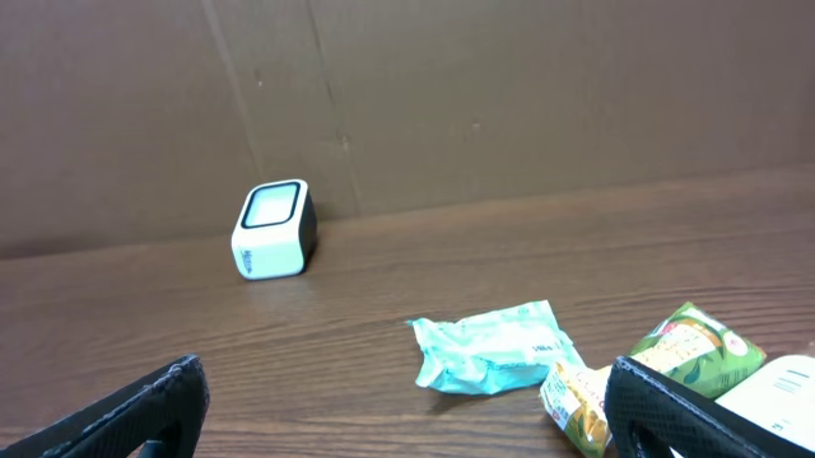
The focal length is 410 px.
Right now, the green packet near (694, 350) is 24cm from the gripper tips.
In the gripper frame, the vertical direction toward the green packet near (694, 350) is down.
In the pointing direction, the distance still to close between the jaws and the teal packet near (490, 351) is 18cm.
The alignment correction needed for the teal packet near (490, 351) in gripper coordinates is 7cm right and 15cm down.
